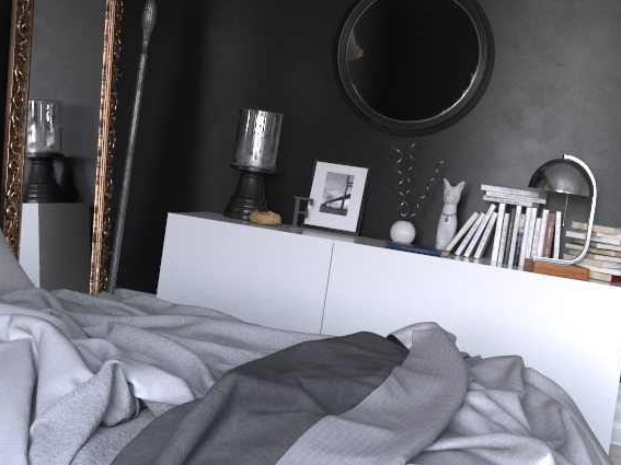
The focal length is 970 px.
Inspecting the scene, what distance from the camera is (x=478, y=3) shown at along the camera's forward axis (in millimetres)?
5319

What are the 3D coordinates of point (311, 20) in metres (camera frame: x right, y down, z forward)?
(0.01, -1.24, 5.62)

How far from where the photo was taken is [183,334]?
2.88 metres

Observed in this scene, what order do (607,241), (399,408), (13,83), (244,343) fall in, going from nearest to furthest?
(399,408)
(244,343)
(13,83)
(607,241)

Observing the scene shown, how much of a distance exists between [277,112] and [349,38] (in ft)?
1.99

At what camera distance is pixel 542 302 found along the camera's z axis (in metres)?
4.67

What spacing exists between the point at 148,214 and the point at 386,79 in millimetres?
1678

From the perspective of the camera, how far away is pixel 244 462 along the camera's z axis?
72.5 inches

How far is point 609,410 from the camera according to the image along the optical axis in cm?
461

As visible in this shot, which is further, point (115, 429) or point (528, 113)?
point (528, 113)

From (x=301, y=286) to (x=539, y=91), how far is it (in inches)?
66.7

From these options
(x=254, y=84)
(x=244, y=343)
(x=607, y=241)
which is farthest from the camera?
(x=254, y=84)

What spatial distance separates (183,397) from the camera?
2193 mm

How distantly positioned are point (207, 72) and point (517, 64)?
6.01ft

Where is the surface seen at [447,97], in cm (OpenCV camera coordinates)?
(77, -75, 539)

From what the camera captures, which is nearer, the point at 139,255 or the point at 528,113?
the point at 528,113

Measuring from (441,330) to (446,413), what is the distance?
2.63 ft

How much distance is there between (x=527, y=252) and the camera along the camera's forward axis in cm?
498

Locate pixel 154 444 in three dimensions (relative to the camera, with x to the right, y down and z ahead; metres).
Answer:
(-0.30, 0.41, 1.91)

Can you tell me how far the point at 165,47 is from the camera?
19.3ft

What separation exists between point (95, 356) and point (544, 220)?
3065 millimetres

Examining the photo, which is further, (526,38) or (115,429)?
(526,38)

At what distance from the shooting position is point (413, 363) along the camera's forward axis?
2894 mm
